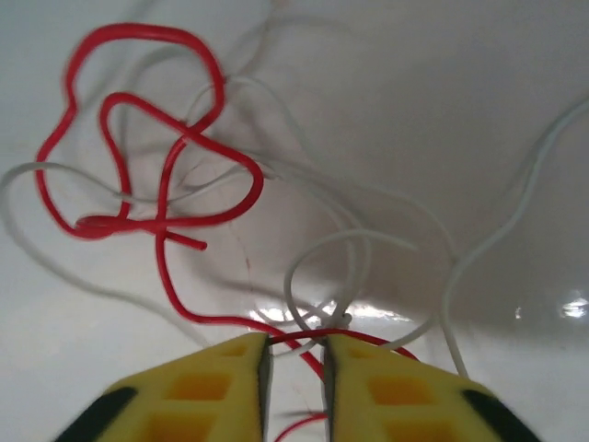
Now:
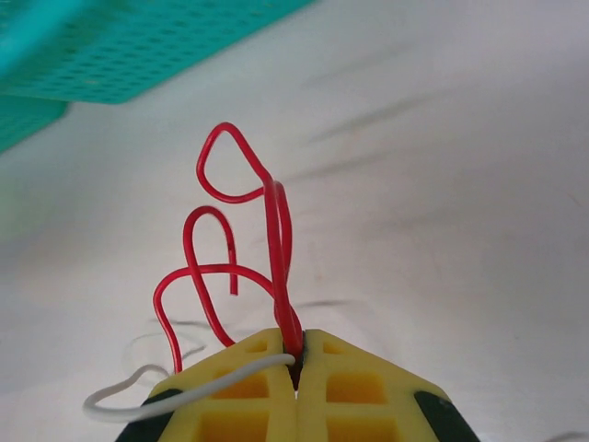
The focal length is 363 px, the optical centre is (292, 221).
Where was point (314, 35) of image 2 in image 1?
out of view
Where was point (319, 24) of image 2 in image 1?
out of view
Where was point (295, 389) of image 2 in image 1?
on the gripper
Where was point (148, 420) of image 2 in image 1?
on the gripper
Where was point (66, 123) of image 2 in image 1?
out of view
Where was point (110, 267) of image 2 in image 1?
out of view
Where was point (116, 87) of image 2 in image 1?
out of view
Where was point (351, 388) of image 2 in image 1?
on the gripper
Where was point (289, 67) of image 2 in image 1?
out of view
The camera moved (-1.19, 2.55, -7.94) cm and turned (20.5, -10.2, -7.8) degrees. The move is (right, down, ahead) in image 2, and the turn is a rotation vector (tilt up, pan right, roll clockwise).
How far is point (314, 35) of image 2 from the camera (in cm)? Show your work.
Match in image 1: out of view, so can't triangulate
Depth ≈ 20.0 cm
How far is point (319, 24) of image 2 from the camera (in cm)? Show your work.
Match in image 1: out of view, so can't triangulate
Depth ≈ 19.9 cm
